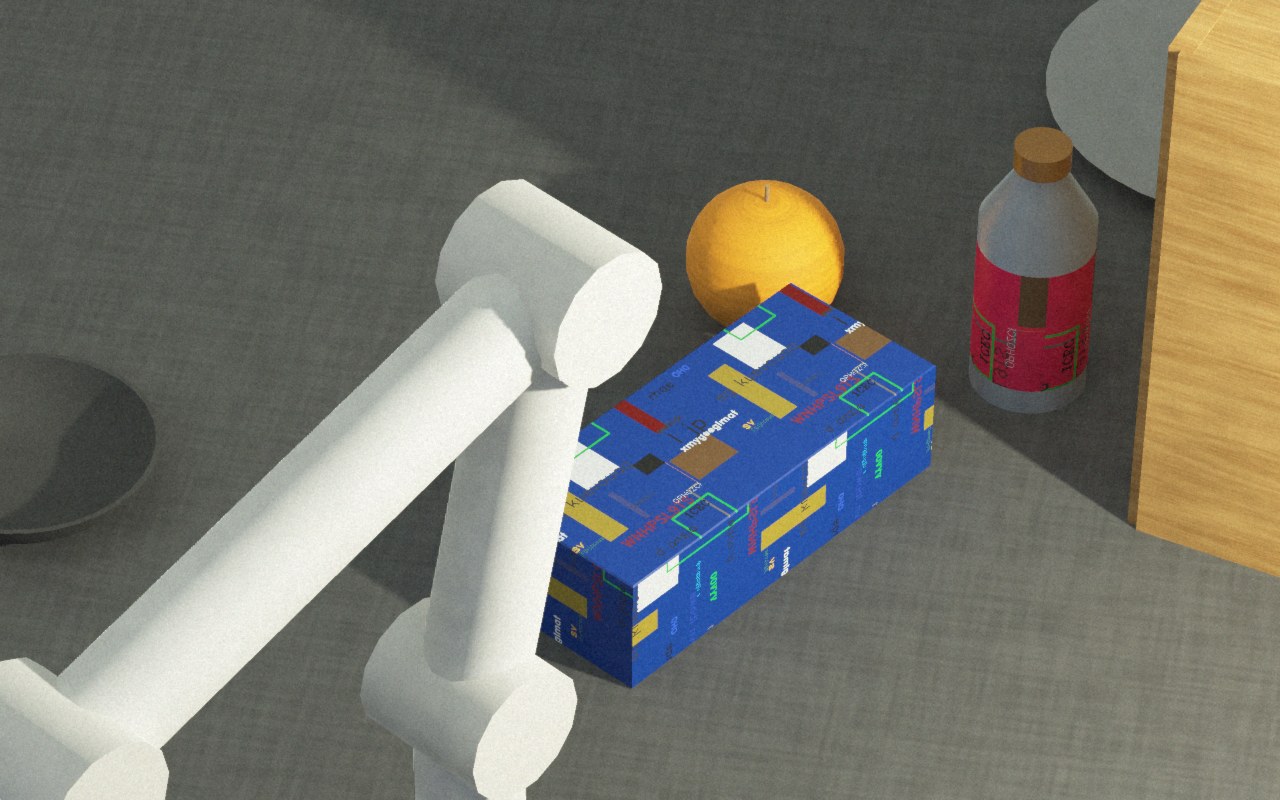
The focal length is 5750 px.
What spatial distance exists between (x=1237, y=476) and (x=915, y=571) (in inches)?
6.70

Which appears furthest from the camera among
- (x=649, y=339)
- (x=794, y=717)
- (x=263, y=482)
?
(x=649, y=339)

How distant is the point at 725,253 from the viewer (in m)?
3.011

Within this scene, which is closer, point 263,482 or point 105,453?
point 263,482

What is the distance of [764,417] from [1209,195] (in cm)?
26.5

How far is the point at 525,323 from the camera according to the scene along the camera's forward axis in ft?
8.004

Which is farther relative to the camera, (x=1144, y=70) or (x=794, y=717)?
(x=1144, y=70)

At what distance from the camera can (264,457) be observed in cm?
298.0

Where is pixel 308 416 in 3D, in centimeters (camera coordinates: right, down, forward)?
(-17.3, 0.9, 300.5)

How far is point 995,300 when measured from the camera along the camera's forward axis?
2974 mm

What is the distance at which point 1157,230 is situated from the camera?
2.823m

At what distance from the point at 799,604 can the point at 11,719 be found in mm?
659

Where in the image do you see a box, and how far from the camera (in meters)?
(730, 477), 2.868 meters

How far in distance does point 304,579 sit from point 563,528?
46.1cm

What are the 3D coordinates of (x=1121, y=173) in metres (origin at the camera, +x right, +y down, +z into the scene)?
(0.263, -0.124, 3.142)

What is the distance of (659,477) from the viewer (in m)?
2.867

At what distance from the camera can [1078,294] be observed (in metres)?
2.971

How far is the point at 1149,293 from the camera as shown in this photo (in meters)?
2.849
